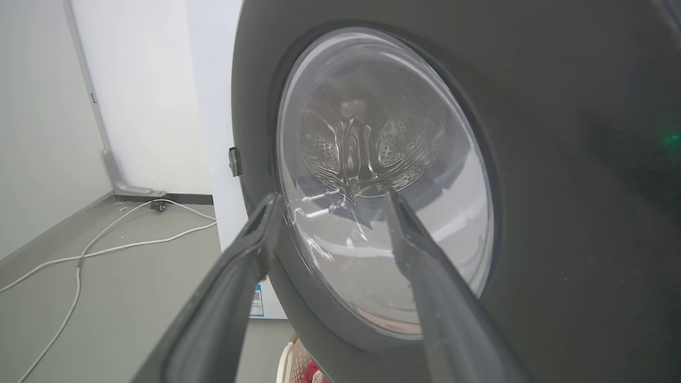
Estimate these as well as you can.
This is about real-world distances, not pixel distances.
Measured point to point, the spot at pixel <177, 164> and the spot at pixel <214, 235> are 367 mm apart.
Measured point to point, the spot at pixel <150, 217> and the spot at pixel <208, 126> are 894 mm apart.
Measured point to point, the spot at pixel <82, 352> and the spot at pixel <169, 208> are 665 mm apart.
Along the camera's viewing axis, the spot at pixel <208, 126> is 437 mm out.
